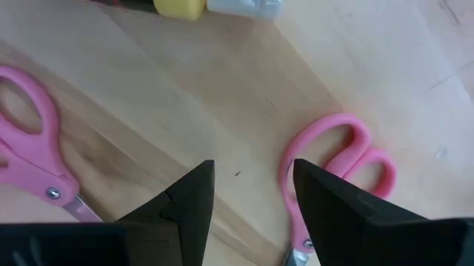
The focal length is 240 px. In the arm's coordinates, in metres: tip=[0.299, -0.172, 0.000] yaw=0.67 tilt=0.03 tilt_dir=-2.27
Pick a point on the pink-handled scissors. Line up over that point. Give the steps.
Pink-handled scissors: pixel (37, 172)
Going straight down, the gripper lands at: (258, 162)
Gap right in the picture ~ -0.106 m
Gap up in the picture ~ -0.003 m
Picture right, in the arm's axes = (cos(yaw), sin(yaw)) = (cos(0.67), sin(0.67)) = (0.784, 0.621)
Picture up, in the arm's axes = (-sin(yaw), cos(yaw)) = (-0.621, 0.784)
Move = gap right * picture right + gap up * picture up = -0.106 * (0.784, 0.621) + (-0.003) * (-0.621, 0.784) = (-0.081, -0.068) m
New position = tip + move = (0.299, -0.172) + (-0.081, -0.068) = (0.218, -0.240) m
Length of the move = sqrt((-0.081)**2 + (-0.068)**2) = 0.106 m
Already lined up (within 0.02 m)? 0.106 >= 0.02, so no
